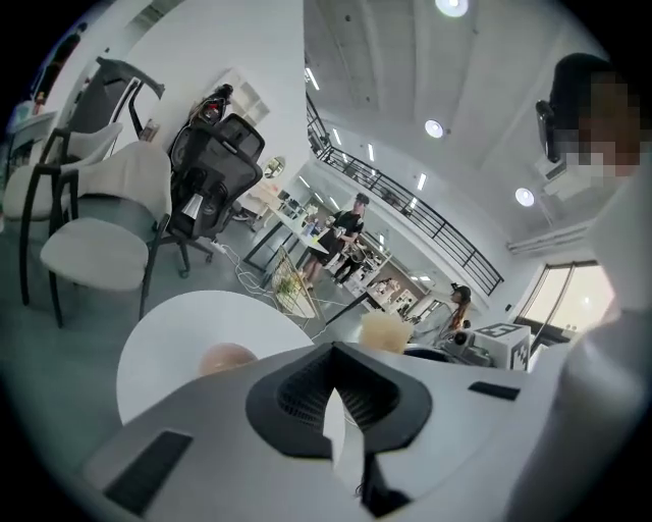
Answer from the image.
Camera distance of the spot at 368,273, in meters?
I'd say 4.514 m.
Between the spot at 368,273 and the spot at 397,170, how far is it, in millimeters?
Around 3417 mm, point to point.
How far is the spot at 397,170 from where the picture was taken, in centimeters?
The depth is 418.8 cm.
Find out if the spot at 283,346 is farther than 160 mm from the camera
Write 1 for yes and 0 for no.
1
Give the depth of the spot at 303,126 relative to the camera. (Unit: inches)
Depth: 105.3 in.
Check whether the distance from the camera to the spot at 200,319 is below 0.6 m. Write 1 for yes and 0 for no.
1
